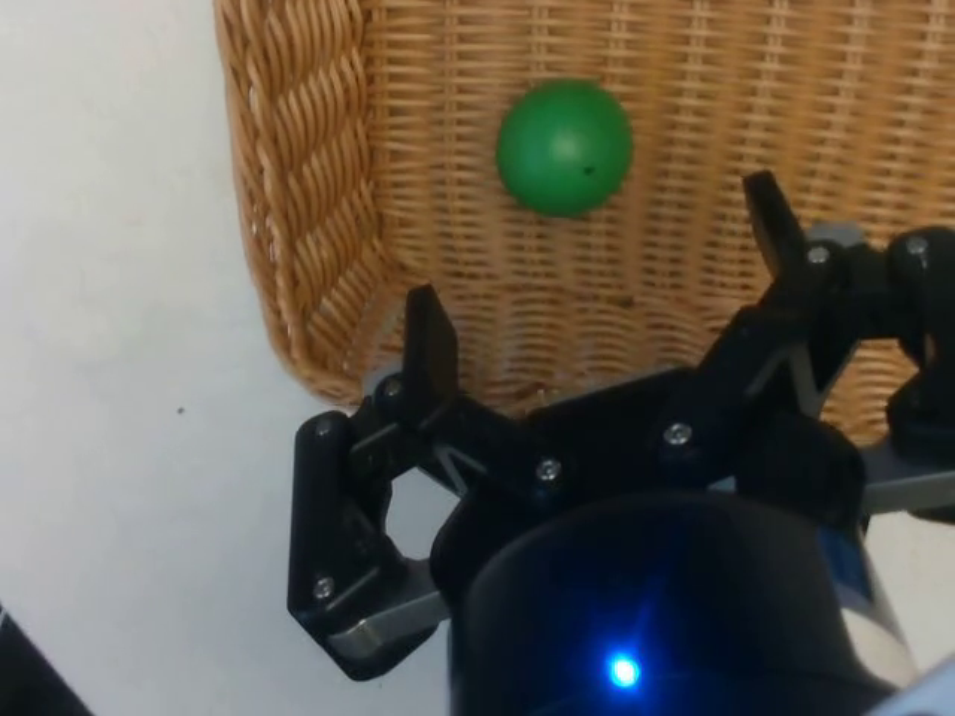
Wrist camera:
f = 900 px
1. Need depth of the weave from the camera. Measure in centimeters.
30.5 centimeters
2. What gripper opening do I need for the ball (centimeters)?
4.3 centimeters
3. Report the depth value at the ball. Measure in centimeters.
27.6 centimeters
